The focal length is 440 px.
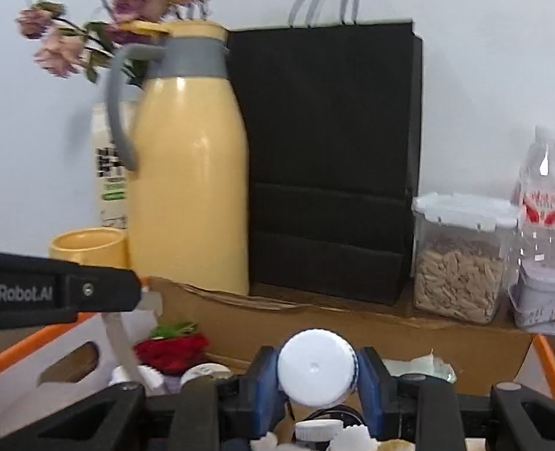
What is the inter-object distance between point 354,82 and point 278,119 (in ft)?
0.354

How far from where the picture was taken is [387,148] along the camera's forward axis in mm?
468

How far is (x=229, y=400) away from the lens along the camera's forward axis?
0.097 m

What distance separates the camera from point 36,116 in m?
0.882

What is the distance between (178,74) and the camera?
0.426 meters

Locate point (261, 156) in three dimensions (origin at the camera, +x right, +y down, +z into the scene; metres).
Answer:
(-0.021, -0.088, 0.552)

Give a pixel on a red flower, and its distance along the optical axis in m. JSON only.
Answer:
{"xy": [171, 350], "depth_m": 0.326}

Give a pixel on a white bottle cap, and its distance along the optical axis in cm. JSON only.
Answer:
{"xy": [316, 368], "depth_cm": 12.8}

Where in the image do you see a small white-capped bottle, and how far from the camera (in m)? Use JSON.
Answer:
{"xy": [317, 432], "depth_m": 0.235}

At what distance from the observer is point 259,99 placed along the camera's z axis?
1.772 feet

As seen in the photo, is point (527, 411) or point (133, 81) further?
point (133, 81)

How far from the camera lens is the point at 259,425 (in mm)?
93

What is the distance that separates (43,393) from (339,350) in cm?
20.8

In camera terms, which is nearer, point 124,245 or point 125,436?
point 125,436

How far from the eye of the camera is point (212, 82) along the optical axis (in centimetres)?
43.9

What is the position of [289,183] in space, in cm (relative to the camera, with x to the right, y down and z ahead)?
(1.4, -5.2, 53.8)

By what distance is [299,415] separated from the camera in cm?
29.7

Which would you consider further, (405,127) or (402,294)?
(402,294)

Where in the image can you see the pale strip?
[121,344]

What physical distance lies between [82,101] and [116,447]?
0.884 meters

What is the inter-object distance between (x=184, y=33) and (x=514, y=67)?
41.0 cm
